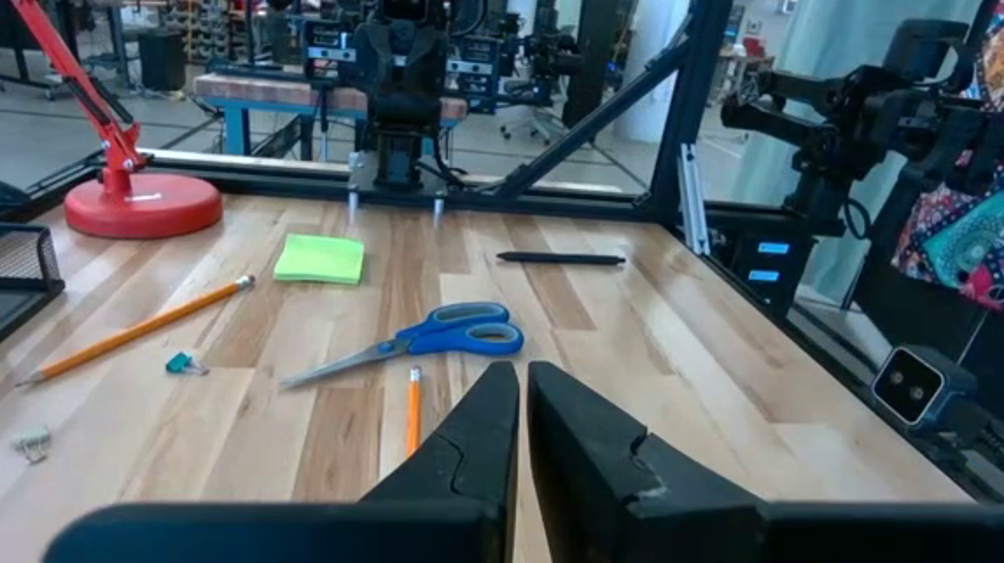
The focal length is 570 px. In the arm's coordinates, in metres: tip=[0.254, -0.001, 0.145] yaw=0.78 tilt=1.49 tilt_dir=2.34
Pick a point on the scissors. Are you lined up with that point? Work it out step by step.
Scissors: pixel (466, 327)
Where the gripper would land if lowered straight down: below the image
Offset right in the image ≈ -0.006 m
Offset up in the image ≈ 0.305 m
Image right, in the arm's axes = (cos(yaw), sin(yaw)) = (cos(0.78), sin(0.78)) = (0.711, 0.703)
Image up, in the arm's axes = (-sin(yaw), cos(yaw)) = (-0.703, 0.711)
Move = offset right × image right + offset up × image up = -0.006 × (0.711, 0.703) + 0.305 × (-0.703, 0.711) = (-0.219, 0.213) m
Target = tip + move = (0.254, -0.001) + (-0.219, 0.213) = (0.035, 0.212) m
Length of the move = √((-0.219)² + 0.213²) = 0.305 m
Lined up (within 0.02 m)? 0.305 ≥ 0.02, so no
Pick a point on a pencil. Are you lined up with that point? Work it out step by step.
Pencil: pixel (244, 284)
Where the gripper would land if lowered straight down: below the image
Offset right in the image ≈ -0.198 m
Offset up in the image ≈ 0.354 m
Image right, in the arm's axes = (cos(yaw), sin(yaw)) = (cos(0.78), sin(0.78)) = (0.711, 0.703)
Image up, in the arm's axes = (-sin(yaw), cos(yaw)) = (-0.703, 0.711)
Move = offset right × image right + offset up × image up = -0.198 × (0.711, 0.703) + 0.354 × (-0.703, 0.711) = (-0.390, 0.112) m
Target = tip + move = (0.254, -0.001) + (-0.390, 0.112) = (-0.136, 0.111) m
Length of the move = √((-0.390)² + 0.112²) = 0.406 m
Lined up (within 0.02 m)? 0.406 ≥ 0.02, so no
